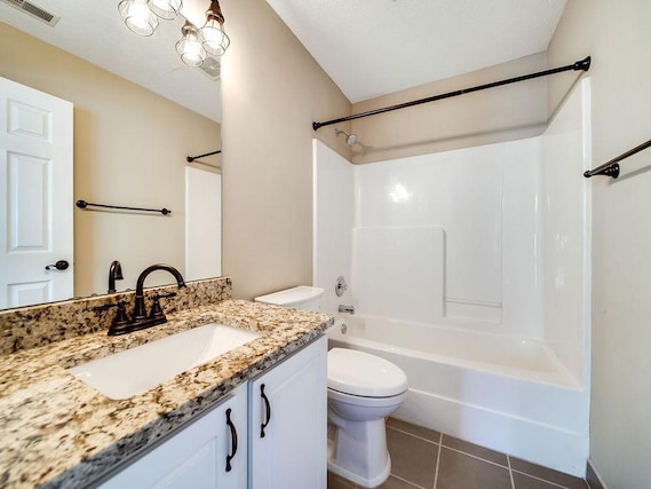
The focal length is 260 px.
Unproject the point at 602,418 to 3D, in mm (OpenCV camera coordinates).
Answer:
(1214, 763, 1163)

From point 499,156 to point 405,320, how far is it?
1530mm

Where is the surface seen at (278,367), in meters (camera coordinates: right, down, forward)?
(-0.13, 0.35, 0.73)

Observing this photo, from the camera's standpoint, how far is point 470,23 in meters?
1.66

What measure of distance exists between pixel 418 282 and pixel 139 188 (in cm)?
209

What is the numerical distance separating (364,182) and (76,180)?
217 cm

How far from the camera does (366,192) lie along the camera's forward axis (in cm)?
256

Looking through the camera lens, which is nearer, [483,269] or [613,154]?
[613,154]

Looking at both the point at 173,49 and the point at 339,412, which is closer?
the point at 173,49

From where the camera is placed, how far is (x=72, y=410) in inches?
17.5

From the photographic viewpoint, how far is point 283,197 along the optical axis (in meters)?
1.64

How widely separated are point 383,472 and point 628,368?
1107mm

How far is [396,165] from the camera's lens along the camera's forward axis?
2.42 m

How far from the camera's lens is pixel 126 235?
0.89 meters

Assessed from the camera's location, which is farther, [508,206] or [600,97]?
[508,206]

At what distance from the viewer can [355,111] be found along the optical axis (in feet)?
8.56

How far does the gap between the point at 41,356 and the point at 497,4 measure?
2.55 m

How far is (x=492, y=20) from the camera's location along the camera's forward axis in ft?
5.37

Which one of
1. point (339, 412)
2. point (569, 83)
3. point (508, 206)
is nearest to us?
point (339, 412)

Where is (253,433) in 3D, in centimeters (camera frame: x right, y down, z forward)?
(-18, 48, 65)

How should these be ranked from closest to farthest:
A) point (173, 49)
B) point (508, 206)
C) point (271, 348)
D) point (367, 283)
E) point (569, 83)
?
1. point (271, 348)
2. point (173, 49)
3. point (569, 83)
4. point (508, 206)
5. point (367, 283)

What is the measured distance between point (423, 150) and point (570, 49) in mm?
1010

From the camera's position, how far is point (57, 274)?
744 mm
